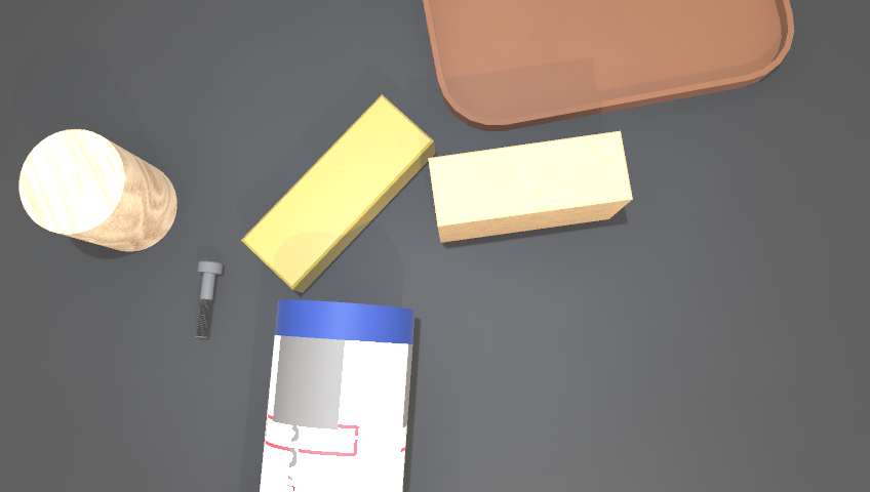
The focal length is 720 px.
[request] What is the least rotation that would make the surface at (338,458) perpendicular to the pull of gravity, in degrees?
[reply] 11°.
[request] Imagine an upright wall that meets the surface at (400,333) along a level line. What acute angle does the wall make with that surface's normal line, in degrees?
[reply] 60°.
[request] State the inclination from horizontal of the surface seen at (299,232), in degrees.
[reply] 0°.
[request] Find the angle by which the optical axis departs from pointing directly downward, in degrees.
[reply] 8°.
